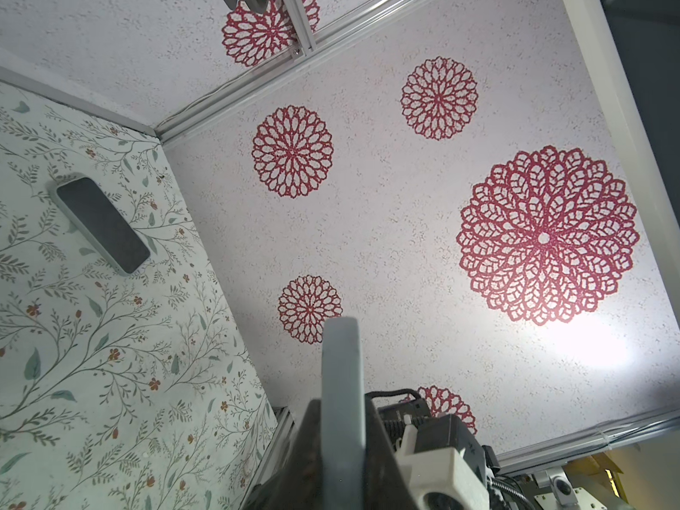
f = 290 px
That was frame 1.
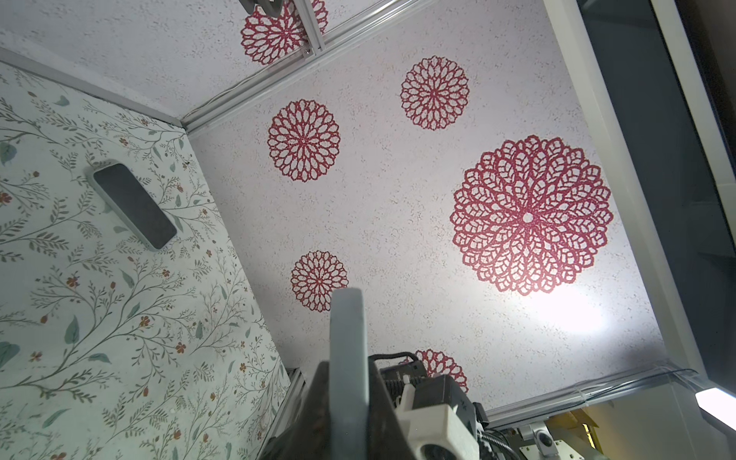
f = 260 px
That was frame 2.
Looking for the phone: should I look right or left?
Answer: left
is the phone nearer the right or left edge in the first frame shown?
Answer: left
